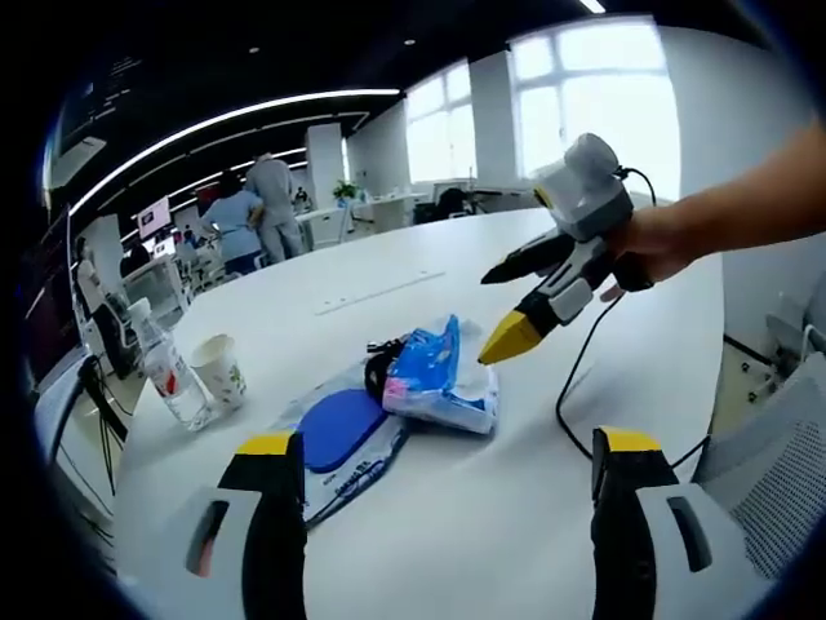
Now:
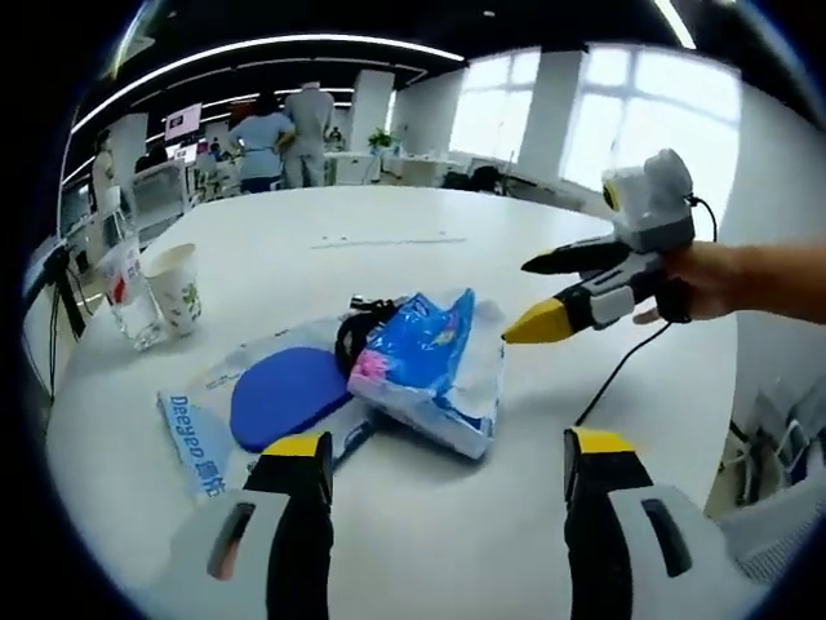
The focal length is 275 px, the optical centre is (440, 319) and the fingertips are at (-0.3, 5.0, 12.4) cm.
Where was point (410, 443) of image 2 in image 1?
[435, 435]
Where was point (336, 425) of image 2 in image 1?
[382, 437]
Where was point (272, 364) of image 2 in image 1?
[322, 408]
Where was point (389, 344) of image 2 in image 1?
[404, 370]
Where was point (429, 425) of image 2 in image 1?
[445, 416]
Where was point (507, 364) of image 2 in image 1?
[495, 369]
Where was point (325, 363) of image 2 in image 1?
[362, 397]
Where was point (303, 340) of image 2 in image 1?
[341, 385]
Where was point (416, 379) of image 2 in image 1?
[429, 386]
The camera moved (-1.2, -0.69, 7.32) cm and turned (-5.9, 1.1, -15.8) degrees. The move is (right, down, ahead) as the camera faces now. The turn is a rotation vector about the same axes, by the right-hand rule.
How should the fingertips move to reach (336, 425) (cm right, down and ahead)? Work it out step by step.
In image 1: (382, 437)
Lens distortion: small
Without the rotation = (382, 437) rotated by (5.9, -1.1, 15.8) degrees = (353, 386)
Shift in y = 386 - 425 = -39 px
Pixels from centre = 386 - 319 = 67 px
Depth = (focal length * move down - pixels from centre * move ahead) / shift = (275 * (-0.69) - 67 * 7.32) / (-39) = (-189.75 - 490.44) / (-39) = -680.19 / (-39) = 17.4 cm
Right of the camera ≈ -7.4 cm
Down from the camera ≈ 7.5 cm
Offset = (right, down, depth) - fingertips = (-7.4, 7.5, 17.4) - (-0.3, 5.0, 12.4) = (-7.1, 2.5, 5.0) cm
Between the fingers? no
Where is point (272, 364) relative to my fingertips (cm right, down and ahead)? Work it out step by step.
In image 1: (322, 408)
Lens distortion: too large to triangulate
Depth ≈ 18.9 cm
Right of the camera ≈ -13.5 cm
Down from the camera ≈ 3.7 cm
Offset = (right, down, depth) - fingertips = (-13.5, 3.7, 18.9) - (-0.3, 5.0, 12.4) = (-13.2, -1.3, 6.5) cm
Between the fingers? no
